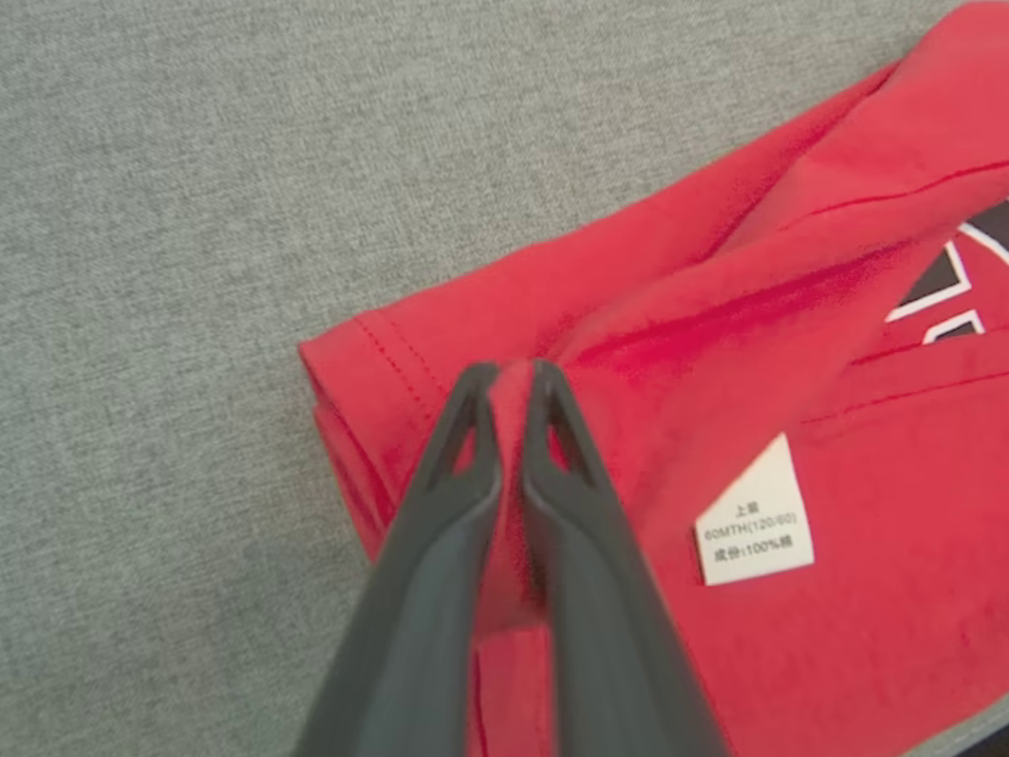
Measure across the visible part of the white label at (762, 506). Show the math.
Real size ~ 2.6 cm
Endpoints: (697, 521), (800, 498)
Apparent size = sqrt((800 - 697)**2 + (521 - 498)**2) = 106 px
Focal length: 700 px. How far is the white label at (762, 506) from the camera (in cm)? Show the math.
Depth = focal length * real size / apparent size = 700 * 2.6 / 106 = 17.2 cm
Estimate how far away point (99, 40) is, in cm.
16.1
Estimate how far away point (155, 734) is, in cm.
14.4
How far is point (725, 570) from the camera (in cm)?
16.2
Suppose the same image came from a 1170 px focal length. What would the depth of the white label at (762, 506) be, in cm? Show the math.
Depth = focal length * real size / apparent size = 1170 * 2.6 / 106 = 28.7 cm
